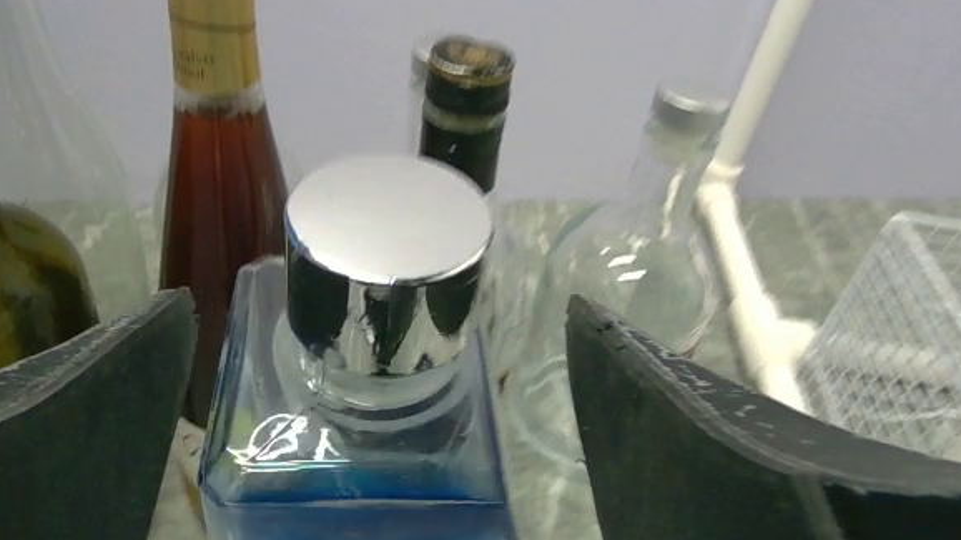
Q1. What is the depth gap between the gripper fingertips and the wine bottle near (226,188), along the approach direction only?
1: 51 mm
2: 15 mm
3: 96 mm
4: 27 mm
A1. 3: 96 mm

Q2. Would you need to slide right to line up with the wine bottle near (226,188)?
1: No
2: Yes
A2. 1: No

